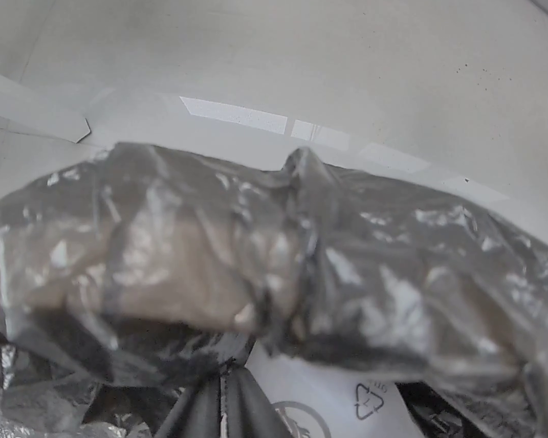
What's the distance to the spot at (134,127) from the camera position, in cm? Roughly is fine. Estimated at 27 centimetres.
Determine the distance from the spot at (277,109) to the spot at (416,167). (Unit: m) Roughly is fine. 0.16 metres or so.
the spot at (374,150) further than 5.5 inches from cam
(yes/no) yes
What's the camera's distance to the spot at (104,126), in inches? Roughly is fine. Maybe 10 inches.
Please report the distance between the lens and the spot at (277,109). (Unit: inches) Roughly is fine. Roughly 11 inches.
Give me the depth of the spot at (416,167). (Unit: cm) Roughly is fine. Around 28 centimetres.
